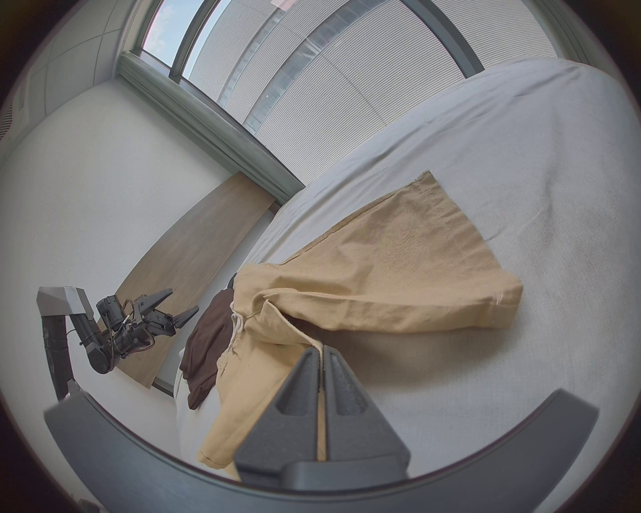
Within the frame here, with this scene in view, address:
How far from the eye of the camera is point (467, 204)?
0.457 ft

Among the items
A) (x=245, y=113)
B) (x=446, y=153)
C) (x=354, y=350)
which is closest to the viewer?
(x=354, y=350)

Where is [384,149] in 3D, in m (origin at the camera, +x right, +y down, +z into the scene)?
(0.199, -0.330, 0.463)

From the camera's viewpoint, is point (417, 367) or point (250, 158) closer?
point (417, 367)

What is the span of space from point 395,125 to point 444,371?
89.2 centimetres

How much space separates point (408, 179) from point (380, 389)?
0.290 metres

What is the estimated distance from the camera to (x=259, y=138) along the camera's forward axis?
1129 mm

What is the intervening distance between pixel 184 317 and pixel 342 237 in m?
0.380

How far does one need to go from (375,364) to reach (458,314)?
74 mm

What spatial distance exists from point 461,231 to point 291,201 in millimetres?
1142

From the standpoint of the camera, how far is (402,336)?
0.392 ft

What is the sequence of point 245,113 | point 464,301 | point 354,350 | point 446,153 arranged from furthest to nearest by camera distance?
point 245,113 > point 446,153 > point 354,350 > point 464,301

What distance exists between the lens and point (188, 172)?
1.009m

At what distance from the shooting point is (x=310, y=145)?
42.88 inches

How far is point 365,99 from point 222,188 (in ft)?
3.652

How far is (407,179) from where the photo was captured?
0.255 metres

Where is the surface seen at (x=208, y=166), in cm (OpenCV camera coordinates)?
(-89.2, -72.1, 113.7)

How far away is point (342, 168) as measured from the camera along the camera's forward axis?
726mm

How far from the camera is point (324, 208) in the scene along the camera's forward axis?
48.1 cm

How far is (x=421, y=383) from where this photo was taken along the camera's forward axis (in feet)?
0.287

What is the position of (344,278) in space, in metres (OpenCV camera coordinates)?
(0.027, 0.023, 0.186)

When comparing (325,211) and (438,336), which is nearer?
(438,336)

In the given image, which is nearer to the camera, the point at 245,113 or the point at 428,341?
the point at 428,341
